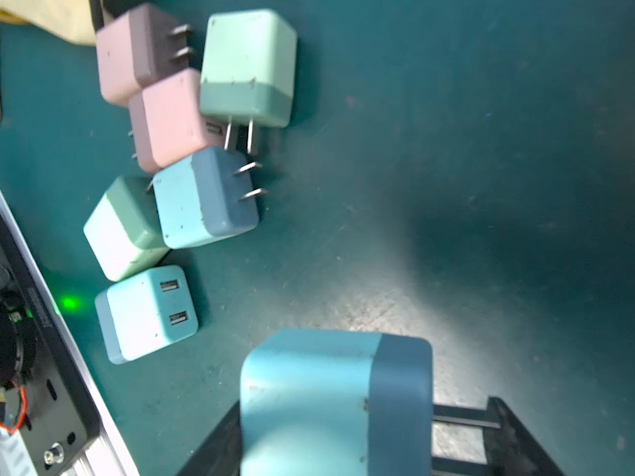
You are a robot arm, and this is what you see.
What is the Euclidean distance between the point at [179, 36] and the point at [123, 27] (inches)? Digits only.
1.1

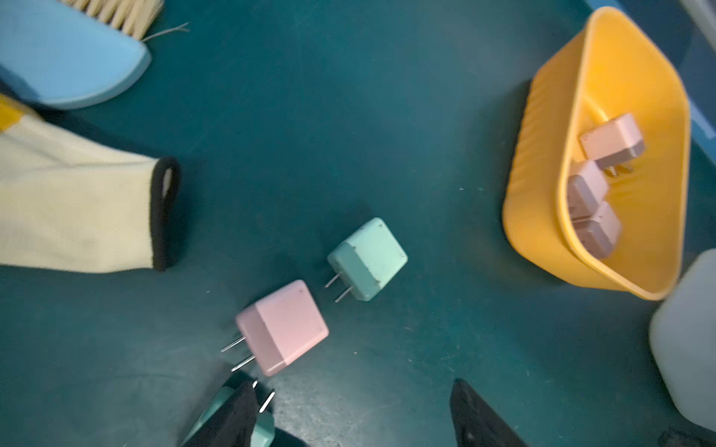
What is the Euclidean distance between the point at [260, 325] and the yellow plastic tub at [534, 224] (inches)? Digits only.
8.5

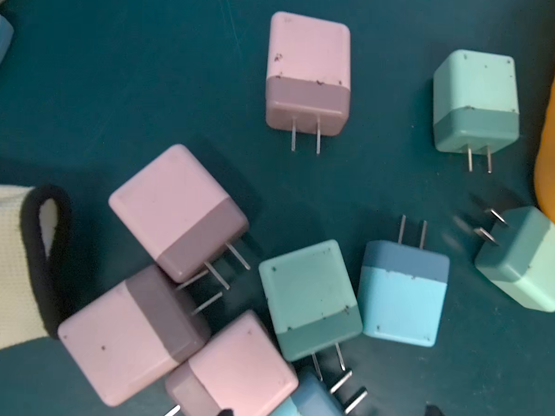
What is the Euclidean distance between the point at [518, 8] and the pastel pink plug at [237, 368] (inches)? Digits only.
10.3

